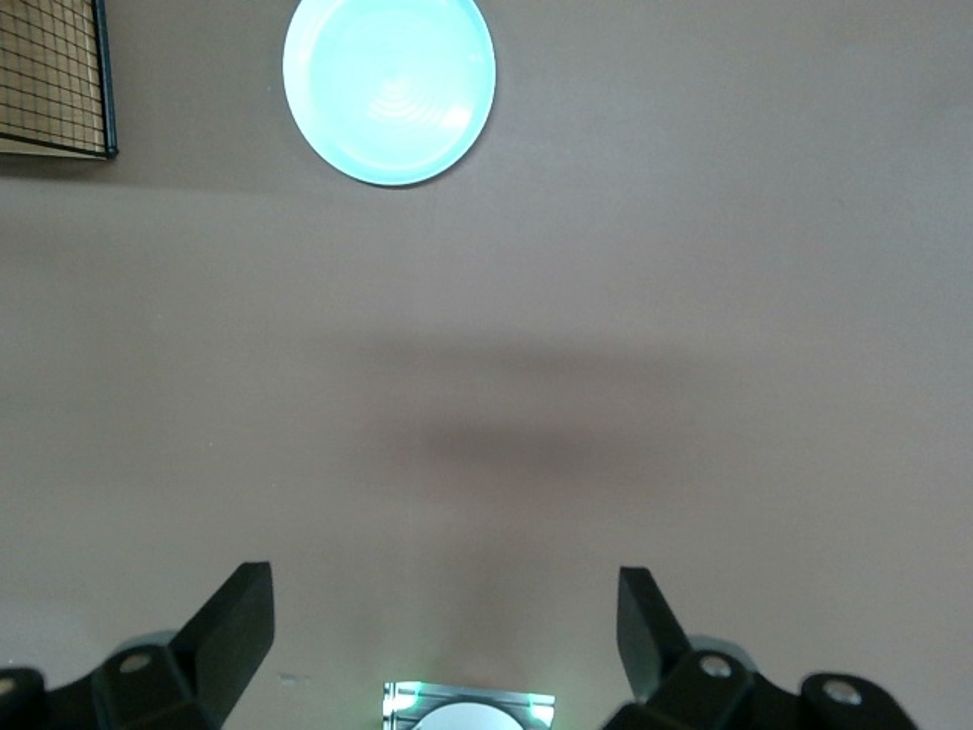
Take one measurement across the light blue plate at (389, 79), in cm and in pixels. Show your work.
True span ≈ 18.5 cm
Edges: (286, 92), (493, 92)
Span in the image = 493 - 286 = 207 px
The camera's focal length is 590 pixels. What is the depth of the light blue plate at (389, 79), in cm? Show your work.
Distance = focal length × true span / span in the image = 590 × 18.5 / 207 = 52.7 cm
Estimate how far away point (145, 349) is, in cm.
59.4
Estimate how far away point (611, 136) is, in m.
0.529
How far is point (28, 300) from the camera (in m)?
0.586
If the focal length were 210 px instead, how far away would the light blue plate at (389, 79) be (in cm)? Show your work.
Distance = focal length × true span / span in the image = 210 × 18.5 / 207 = 18.8 cm
